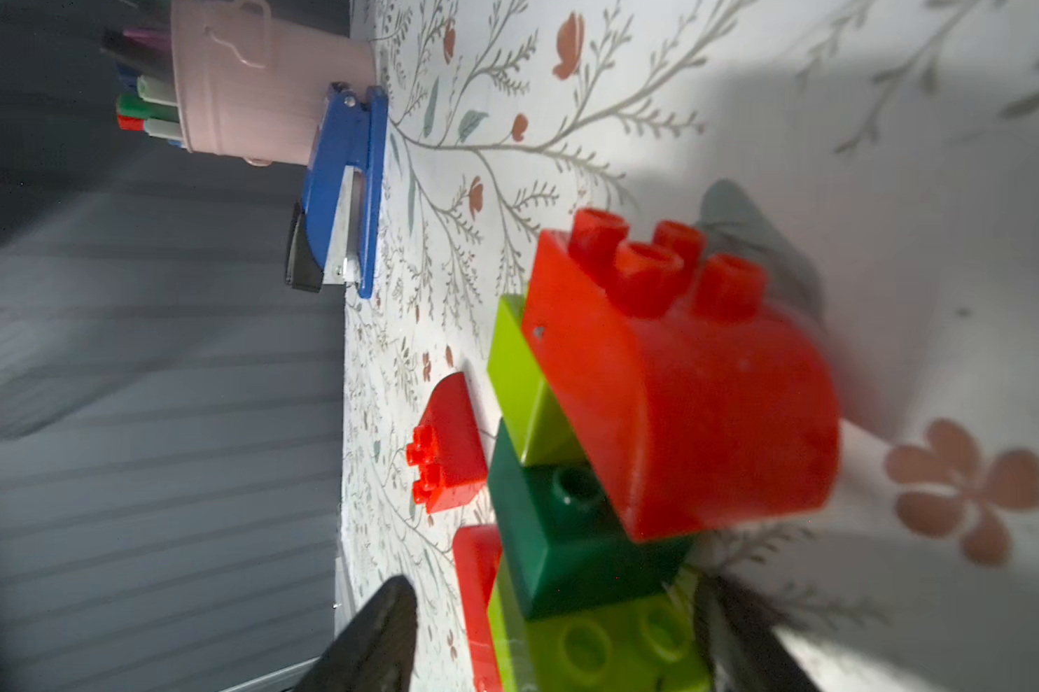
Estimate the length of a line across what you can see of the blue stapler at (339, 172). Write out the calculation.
Actual span ≈ 13.3 cm
Opposite edges: (329, 280), (348, 86)
Apparent span = √((348 − 329)² + (280 − 86)²) = 195 px
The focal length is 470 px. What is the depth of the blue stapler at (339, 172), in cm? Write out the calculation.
Depth = focal length × actual span ÷ apparent span = 470 × 13.3 ÷ 195 = 32.1 cm
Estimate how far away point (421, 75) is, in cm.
24.9
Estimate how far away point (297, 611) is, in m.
0.69
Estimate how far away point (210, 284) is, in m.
0.48
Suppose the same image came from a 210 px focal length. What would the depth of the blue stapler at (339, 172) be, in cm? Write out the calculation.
Depth = focal length × actual span ÷ apparent span = 210 × 13.3 ÷ 195 = 14.3 cm
